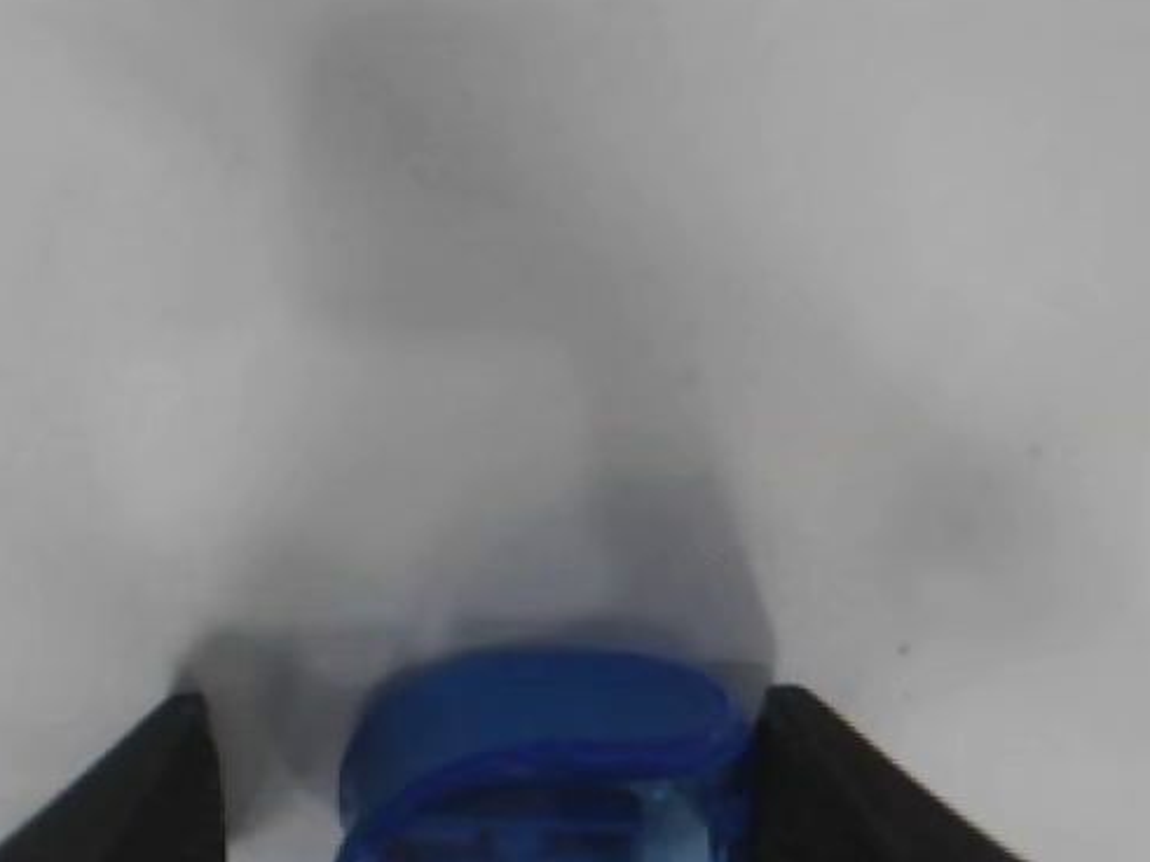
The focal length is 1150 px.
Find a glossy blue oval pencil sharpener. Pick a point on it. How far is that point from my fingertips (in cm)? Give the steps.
Where the fingertips would meet: at (474, 722), depth ~ 12.1 cm
Glossy blue oval pencil sharpener: at (544, 806), depth ~ 10.3 cm
Ahead = object depth - fingertip depth = 10.3 - 12.1 = -1.8 cm
Right of the fingertips ~ 0.6 cm
Down from the fingertips ~ 0.4 cm
Distance = sqrt(ahead**2 + right**2 + down**2) = sqrt((-1.8)**2 + 0.6**2 + 0.4**2) = 1.9 cm
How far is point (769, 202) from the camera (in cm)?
9.8
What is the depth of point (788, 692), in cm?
11.4
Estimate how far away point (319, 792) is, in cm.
12.1
